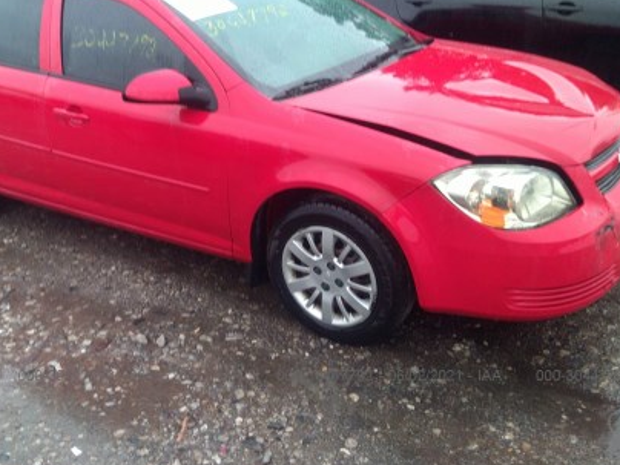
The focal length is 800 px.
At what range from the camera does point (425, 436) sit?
3064 millimetres

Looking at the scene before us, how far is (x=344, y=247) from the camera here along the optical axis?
3382mm

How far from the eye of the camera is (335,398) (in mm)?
3266

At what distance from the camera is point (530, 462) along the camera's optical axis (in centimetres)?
292

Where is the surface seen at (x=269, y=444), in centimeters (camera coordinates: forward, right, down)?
(304, -15, 79)

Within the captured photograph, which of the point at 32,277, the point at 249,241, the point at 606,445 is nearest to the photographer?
the point at 606,445

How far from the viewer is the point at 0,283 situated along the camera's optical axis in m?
4.30

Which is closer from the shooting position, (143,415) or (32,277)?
(143,415)

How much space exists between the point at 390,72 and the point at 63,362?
2005mm

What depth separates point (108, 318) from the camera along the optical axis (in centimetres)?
391

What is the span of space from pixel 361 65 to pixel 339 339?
133cm

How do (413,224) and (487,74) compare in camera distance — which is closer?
(413,224)

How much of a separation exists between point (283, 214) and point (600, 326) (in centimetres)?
149

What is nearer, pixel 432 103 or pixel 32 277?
pixel 432 103

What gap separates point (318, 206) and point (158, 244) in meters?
1.59

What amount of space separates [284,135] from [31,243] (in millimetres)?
2162

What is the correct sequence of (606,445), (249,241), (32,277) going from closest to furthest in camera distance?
(606,445) → (249,241) → (32,277)

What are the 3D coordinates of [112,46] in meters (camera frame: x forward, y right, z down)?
(3.87, -0.97, -0.92)

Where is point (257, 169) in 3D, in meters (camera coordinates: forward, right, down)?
(3.43, -0.23, -0.27)

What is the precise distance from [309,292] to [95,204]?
1326mm

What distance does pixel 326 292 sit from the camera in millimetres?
3503

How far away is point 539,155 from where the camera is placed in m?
3.08

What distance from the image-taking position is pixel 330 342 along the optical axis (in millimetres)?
3599
